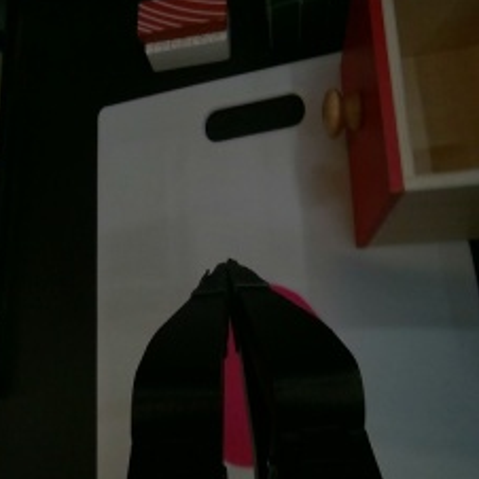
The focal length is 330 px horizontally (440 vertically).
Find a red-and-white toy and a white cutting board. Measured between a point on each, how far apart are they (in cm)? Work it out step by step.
Red-and-white toy: pixel (183, 9), depth ≈ 25.5 cm
White cutting board: pixel (172, 204), depth ≈ 25.9 cm
Difference in the image plane ≈ 11.3 cm
Depth difference = 25.9 - 25.5 = 0.4 cm
Straight-line distance = √(difference in the image plane² + depth difference²) = √(11.3² + 0.4²) = 11.3 cm
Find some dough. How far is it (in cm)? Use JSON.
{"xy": [238, 420], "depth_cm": 21.8}
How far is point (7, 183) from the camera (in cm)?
29.8
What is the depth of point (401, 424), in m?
0.199
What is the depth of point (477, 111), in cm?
22.3
